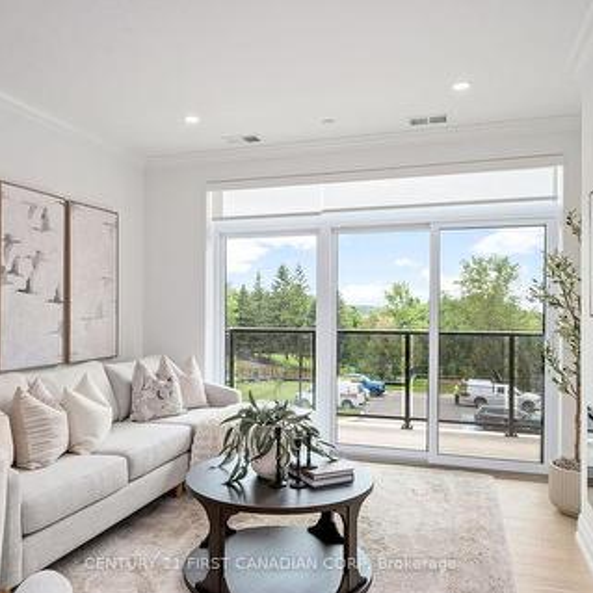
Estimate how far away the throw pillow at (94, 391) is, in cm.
371.6
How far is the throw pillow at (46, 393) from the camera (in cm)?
329.7
